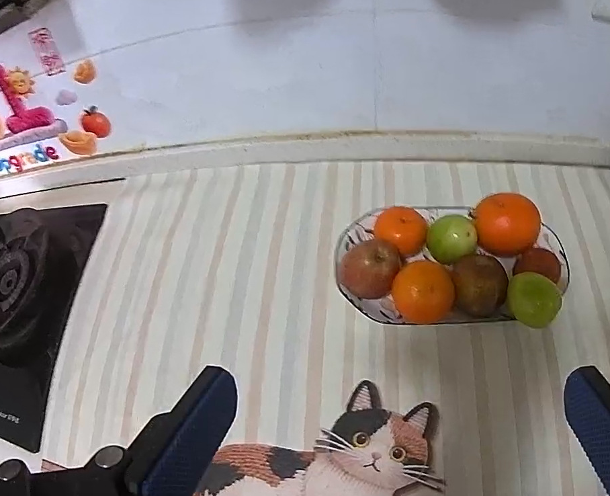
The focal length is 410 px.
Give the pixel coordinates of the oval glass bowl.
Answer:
(550, 241)

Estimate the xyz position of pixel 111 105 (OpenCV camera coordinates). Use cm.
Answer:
(-31.1, -21.3, 56.5)

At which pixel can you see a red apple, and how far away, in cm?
(370, 269), 41.5 cm

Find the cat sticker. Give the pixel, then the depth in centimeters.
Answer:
[322,472], 37.1 centimeters

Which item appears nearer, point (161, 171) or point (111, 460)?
point (111, 460)

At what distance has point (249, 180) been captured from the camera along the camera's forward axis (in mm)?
614

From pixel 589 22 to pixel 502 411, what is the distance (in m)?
0.474

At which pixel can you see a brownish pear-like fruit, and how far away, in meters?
[480,284], 0.390 meters

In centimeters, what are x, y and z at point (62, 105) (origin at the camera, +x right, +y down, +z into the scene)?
(-41.3, -22.4, 56.5)

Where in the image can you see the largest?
(508, 224)

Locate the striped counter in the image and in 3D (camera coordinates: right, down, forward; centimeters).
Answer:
(234, 277), at (-9.0, 3.7, 52.0)

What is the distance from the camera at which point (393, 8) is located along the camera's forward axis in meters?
0.407

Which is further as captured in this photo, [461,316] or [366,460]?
[461,316]

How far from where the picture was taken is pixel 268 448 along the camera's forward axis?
1.292 feet

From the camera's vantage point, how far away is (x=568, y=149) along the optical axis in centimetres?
52.0

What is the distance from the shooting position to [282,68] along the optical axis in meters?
0.499

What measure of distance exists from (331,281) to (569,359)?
0.970ft

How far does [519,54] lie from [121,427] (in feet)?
2.187

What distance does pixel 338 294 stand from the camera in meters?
0.482

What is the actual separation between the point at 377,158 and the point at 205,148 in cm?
26.5

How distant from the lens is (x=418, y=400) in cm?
39.5

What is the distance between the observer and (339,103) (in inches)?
21.11

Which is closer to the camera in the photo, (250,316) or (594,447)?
(594,447)
